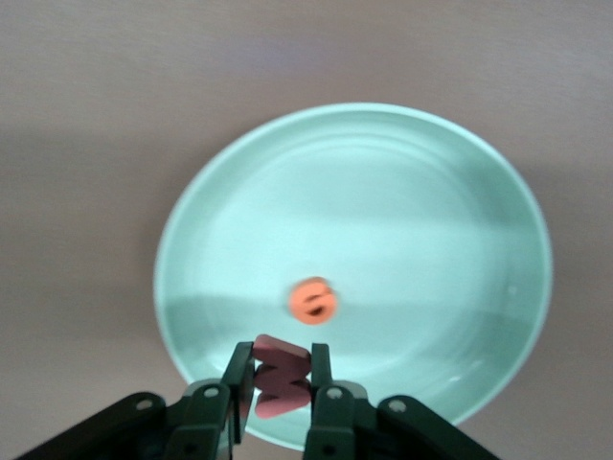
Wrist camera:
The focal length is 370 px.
[INFO] the point at [62, 132] z distance from camera: 18.3 cm
[INFO] the point at [294, 247] z distance from camera: 20.0 cm
[INFO] the point at [247, 400] z distance from camera: 14.4 cm
[INFO] the point at [87, 290] z distance from camera: 21.1 cm
[INFO] the point at [87, 180] z distance from camera: 19.1 cm
[INFO] the point at [463, 33] z distance from camera: 17.3 cm
[INFO] the point at [303, 329] camera range: 21.6 cm
[INFO] the point at [247, 400] to the point at [303, 329] straight line: 7.6 cm
